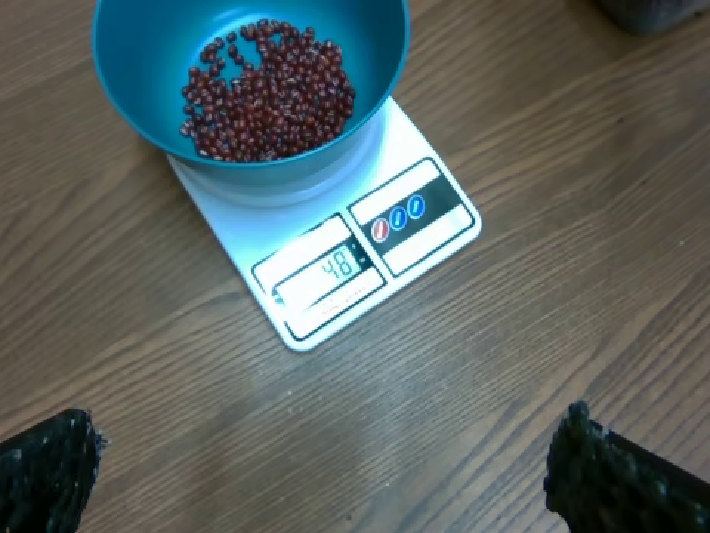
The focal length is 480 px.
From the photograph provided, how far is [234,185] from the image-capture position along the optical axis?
285 millimetres

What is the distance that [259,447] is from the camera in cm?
29.4

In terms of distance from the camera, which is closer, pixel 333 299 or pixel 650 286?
pixel 333 299

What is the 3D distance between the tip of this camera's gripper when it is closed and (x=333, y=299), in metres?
0.210

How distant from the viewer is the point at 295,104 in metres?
0.305

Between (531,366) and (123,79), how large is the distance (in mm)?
300

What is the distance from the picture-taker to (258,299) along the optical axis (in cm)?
29.9

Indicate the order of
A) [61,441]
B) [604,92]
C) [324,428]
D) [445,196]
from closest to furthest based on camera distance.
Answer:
[61,441] → [324,428] → [445,196] → [604,92]

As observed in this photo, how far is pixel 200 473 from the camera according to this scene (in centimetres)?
28.8

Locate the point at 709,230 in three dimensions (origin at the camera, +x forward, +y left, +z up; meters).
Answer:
(0.349, -0.250, 0.026)

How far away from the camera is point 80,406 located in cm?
29.3

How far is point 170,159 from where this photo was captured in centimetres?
31.3

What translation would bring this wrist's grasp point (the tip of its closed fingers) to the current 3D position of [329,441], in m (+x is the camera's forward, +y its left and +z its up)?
(0.203, 0.011, -0.075)

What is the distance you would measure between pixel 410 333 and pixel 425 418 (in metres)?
0.054

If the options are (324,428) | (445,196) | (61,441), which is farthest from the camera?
(445,196)

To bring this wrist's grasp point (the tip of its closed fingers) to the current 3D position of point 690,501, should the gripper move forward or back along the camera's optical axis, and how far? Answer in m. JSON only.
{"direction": "back", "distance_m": 0.030}

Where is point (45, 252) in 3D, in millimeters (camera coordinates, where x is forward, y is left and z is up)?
(318, 213, 10)

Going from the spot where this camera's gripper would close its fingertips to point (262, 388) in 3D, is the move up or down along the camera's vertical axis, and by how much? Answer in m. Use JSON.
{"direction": "down", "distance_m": 0.044}

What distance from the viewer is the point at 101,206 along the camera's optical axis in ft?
1.078

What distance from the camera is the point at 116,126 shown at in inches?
13.61

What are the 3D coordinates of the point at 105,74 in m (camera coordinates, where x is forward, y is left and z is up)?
(0.242, 0.129, 0.099)

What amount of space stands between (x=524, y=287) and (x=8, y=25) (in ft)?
1.448

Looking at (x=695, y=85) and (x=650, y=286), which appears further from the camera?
(x=695, y=85)

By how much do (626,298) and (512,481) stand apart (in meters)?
0.145

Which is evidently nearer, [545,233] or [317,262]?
[317,262]

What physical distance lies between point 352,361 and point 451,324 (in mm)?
70

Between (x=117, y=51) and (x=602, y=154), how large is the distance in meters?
0.331
